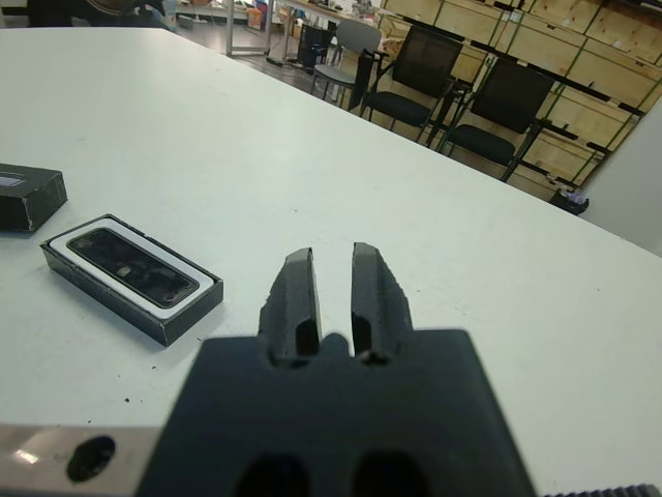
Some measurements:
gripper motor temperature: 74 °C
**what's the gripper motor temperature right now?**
74 °c

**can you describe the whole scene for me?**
a dark gripper with two open fingers is over a big white table, with an open dark box holding a black device in a white insert on the left and part of another dark box at the edge. behind the table there are some chairs and a stack of wooden crates. the view is tilted and it looks like a workshop or lab.

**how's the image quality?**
fairly well lit, a bit soft and grainy

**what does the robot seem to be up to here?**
it looks like the open gripper is getting ready to handle something on the table, maybe the small open box.

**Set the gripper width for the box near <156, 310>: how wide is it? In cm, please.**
5.2 centimeters

